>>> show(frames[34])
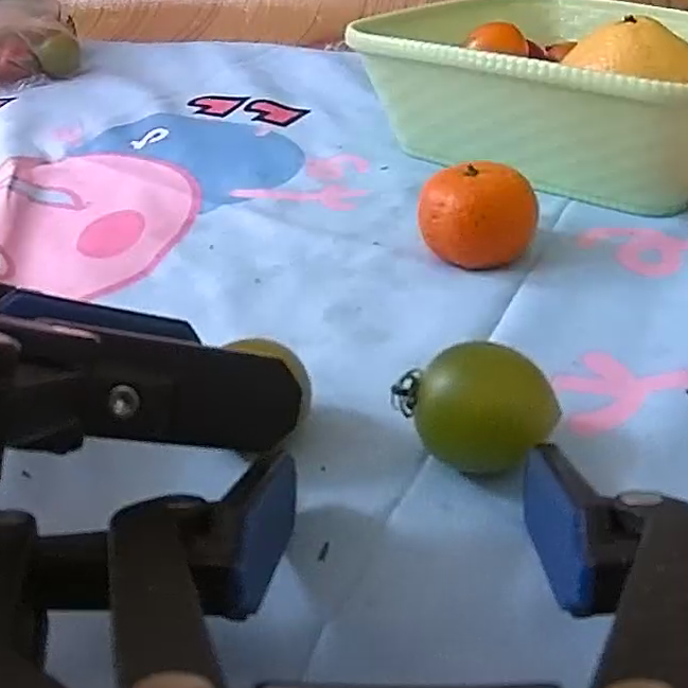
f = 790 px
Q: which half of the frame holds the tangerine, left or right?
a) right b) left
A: a)
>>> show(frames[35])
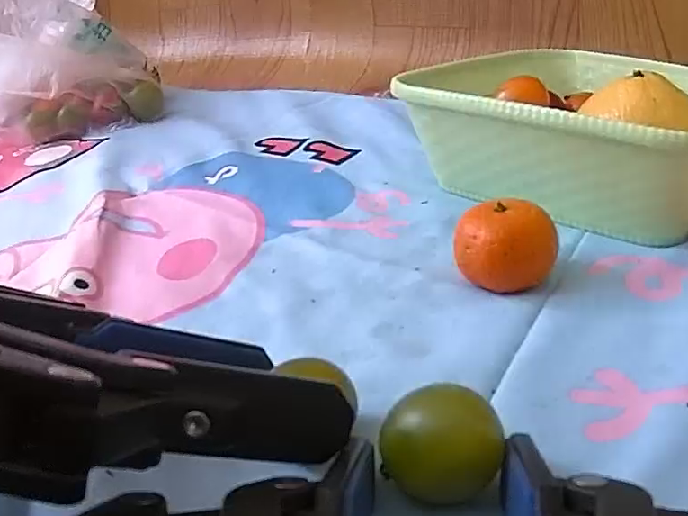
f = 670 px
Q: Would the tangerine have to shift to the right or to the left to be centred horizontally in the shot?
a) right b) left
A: b)
